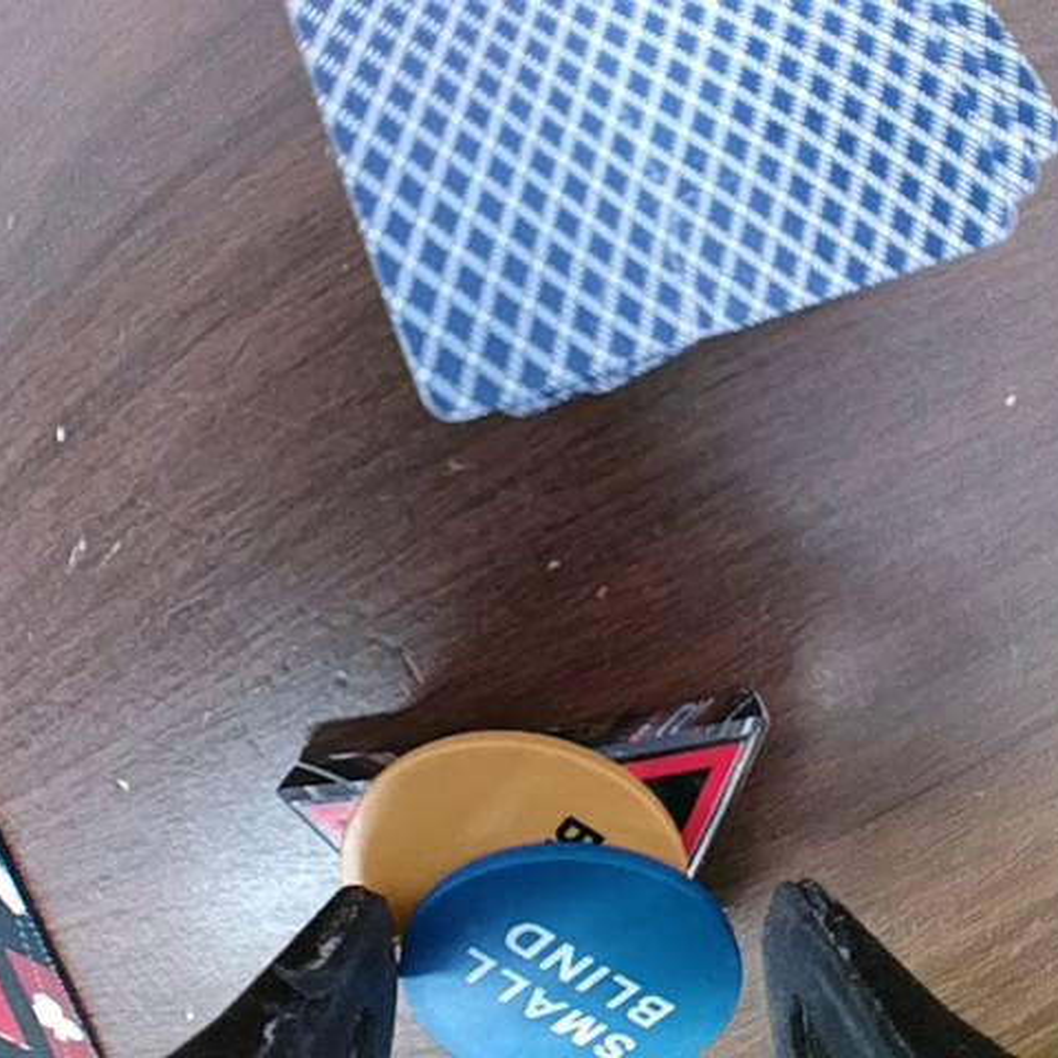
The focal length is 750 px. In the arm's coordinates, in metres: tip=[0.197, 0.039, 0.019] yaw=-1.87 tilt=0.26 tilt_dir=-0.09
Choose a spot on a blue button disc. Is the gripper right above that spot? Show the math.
Blue button disc: at (549, 948)
Spot straight below the gripper: (580, 925)
Error right in the picture: about -0.003 m
Error up in the picture: about 0.001 m
Picture right, in the arm's axes = (cos(yaw), sin(yaw)) = (cos(-1.87), sin(-1.87)) = (-0.295, -0.956)
Picture up, in the arm's axes = (-sin(yaw), cos(yaw)) = (0.956, -0.295)
Move = error right * picture right + error up * picture up = -0.003 * (-0.295, -0.956) + 0.001 * (0.956, -0.295) = (0.002, 0.003) m
Target = tip + move = (0.197, 0.039) + (0.002, 0.003) = (0.199, 0.042) m
Length of the move = sqrt(0.002^2 + 0.003^2) = 0.004 m
Lined up (within 0.02 m)? 0.004 < 0.02, so yes
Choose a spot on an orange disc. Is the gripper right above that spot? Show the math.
Orange disc: at (466, 799)
Spot straight below the gripper: (580, 925)
Error right in the picture: about -0.013 m
Error up in the picture: about 0.022 m
Picture right, in the arm's axes = (cos(yaw), sin(yaw)) = (cos(-1.87), sin(-1.87)) = (-0.295, -0.956)
Picture up, in the arm's axes = (-sin(yaw), cos(yaw)) = (0.956, -0.295)
Move = error right * picture right + error up * picture up = -0.013 * (-0.295, -0.956) + 0.022 * (0.956, -0.295) = (0.025, 0.006) m
Target = tip + move = (0.197, 0.039) + (0.025, 0.006) = (0.222, 0.045) m
Length of the move = sqrt(0.025^2 + 0.006^2) = 0.026 m
Lined up (within 0.02 m)? 0.026 >= 0.02, so no
